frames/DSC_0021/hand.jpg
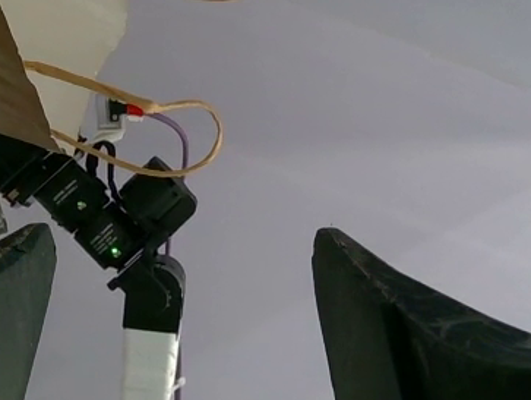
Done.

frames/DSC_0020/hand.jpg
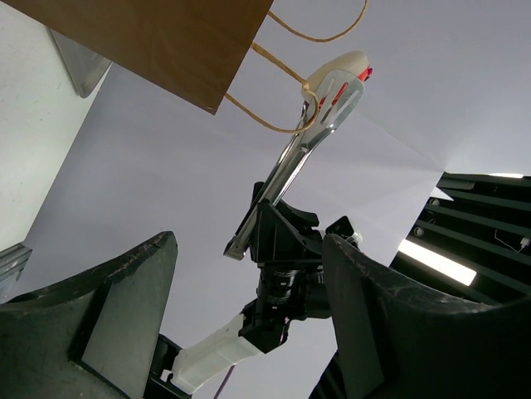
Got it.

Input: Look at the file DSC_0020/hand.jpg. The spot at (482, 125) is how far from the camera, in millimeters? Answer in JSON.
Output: {"result_mm": 678}
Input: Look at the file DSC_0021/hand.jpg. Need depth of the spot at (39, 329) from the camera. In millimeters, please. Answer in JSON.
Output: {"result_mm": 134}
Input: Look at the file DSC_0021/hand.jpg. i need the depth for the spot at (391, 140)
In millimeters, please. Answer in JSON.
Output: {"result_mm": 905}
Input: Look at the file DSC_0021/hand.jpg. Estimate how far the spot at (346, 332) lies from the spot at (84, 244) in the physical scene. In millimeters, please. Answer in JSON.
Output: {"result_mm": 484}
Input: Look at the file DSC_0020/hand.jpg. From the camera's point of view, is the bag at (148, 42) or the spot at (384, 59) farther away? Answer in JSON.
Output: {"result": "spot at (384, 59)"}
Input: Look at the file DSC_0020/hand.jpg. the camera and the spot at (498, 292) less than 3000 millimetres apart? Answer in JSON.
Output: {"result": true}
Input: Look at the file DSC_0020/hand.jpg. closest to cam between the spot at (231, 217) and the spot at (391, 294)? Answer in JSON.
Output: {"result": "spot at (391, 294)"}
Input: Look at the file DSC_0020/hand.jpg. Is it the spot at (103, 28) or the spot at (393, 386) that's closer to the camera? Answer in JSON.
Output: {"result": "spot at (393, 386)"}
